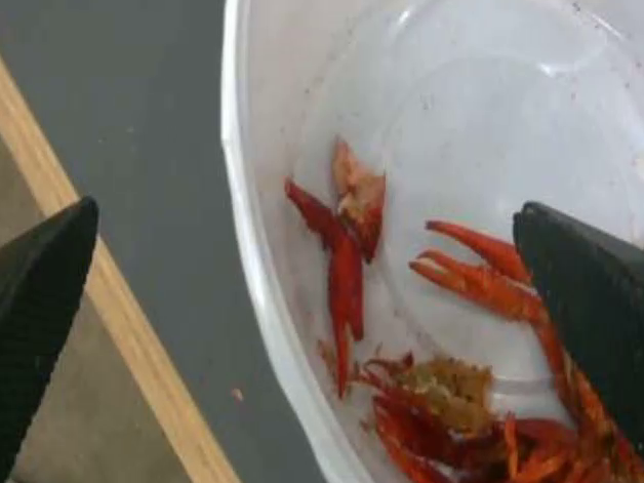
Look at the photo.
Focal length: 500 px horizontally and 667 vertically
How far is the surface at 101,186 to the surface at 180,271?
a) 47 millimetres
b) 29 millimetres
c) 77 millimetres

a) 47 millimetres

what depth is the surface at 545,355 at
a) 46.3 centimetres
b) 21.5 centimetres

b) 21.5 centimetres

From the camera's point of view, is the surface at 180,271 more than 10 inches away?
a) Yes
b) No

b) No

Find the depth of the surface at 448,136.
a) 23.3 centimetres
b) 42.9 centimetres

a) 23.3 centimetres

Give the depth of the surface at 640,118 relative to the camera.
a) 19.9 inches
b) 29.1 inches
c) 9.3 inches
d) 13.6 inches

c) 9.3 inches

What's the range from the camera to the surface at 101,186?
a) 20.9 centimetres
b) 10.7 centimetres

a) 20.9 centimetres

